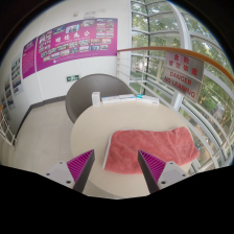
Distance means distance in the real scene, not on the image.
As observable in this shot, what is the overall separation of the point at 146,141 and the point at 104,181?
190 millimetres

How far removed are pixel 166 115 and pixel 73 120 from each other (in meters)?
0.78

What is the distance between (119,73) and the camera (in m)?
2.16

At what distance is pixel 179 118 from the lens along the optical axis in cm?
45.3

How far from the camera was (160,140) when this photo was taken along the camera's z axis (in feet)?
1.00

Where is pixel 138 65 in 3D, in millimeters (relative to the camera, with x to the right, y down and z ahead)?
(612, -1478, 2286)

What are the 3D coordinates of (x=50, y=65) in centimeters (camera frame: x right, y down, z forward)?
(-165.9, -128.2, 151.5)

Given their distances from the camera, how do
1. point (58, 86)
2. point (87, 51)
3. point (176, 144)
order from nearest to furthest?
point (176, 144) < point (87, 51) < point (58, 86)

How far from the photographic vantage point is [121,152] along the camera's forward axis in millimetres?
268

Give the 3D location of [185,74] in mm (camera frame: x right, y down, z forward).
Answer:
(491, -302, 460)

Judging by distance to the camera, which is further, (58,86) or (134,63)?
(134,63)

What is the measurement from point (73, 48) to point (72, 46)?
0.230 feet

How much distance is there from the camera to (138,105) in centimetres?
54.0

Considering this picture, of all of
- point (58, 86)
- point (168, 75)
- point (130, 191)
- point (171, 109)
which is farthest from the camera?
point (58, 86)

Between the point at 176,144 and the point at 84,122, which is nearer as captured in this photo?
the point at 176,144

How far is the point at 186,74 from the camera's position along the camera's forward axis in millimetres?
442

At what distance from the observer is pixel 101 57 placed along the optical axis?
6.014 feet

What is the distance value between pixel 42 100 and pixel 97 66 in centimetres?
188.6

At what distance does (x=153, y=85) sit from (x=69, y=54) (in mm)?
2345

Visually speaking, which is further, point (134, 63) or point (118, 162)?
point (134, 63)

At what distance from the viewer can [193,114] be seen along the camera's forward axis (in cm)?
120.6

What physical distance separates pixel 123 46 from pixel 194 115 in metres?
2.19

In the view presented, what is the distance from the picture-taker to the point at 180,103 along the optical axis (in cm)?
148.0
